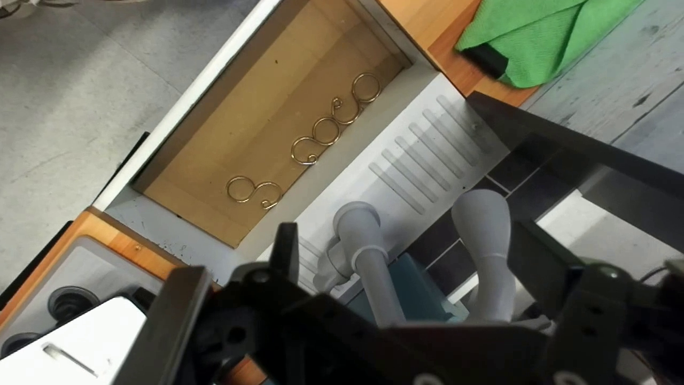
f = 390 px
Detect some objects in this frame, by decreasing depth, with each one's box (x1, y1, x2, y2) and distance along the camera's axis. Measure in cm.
- open drawer: [94, 0, 507, 290], 47.9 cm
- black stove knob: [48, 286, 99, 326], 38.3 cm
- grey plastic pipe: [333, 202, 406, 327], 38.0 cm
- green cloth: [455, 0, 642, 88], 34.8 cm
- grey plastic pipe: [452, 190, 516, 322], 25.0 cm

